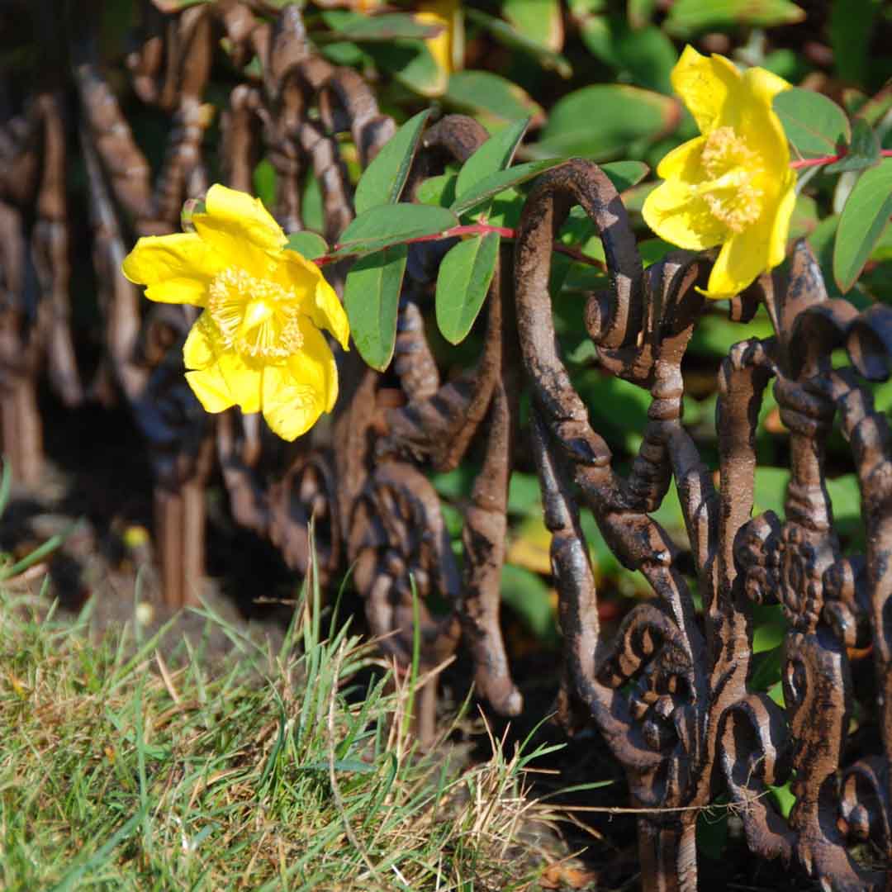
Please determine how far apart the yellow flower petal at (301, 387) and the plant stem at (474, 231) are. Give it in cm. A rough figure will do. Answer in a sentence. Measured point to point, the yellow flower petal at (301, 387) and the plant stem at (474, 231) are 6 centimetres apart.
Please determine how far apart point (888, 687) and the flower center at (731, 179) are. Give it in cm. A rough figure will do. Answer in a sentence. Measured point to point, point (888, 687) and the flower center at (731, 179) are 11 centimetres apart.
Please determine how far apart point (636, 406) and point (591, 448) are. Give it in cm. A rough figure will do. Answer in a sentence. Measured point to point, point (636, 406) and point (591, 448) are 11 centimetres apart.
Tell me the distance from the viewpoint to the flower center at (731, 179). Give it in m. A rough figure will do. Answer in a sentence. Measured from the camera, the flower center at (731, 179) is 0.41 metres away.
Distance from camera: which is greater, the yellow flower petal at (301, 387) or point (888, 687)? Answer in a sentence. When the yellow flower petal at (301, 387) and point (888, 687) are compared by camera distance, the farther is the yellow flower petal at (301, 387).
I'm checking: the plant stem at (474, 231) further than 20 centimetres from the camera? yes
